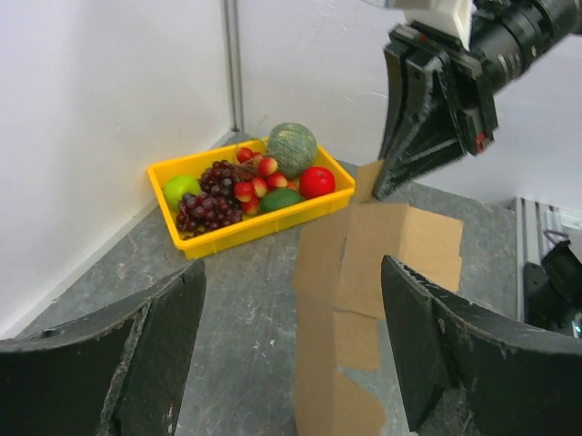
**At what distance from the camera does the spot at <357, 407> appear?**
29.1 centimetres

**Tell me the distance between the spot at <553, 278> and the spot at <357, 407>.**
42.4 centimetres

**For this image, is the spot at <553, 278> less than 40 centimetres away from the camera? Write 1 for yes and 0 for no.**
0

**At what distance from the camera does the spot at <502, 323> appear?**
7.8 centimetres

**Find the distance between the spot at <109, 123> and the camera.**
60.9 centimetres

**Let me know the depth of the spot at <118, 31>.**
57.0 centimetres

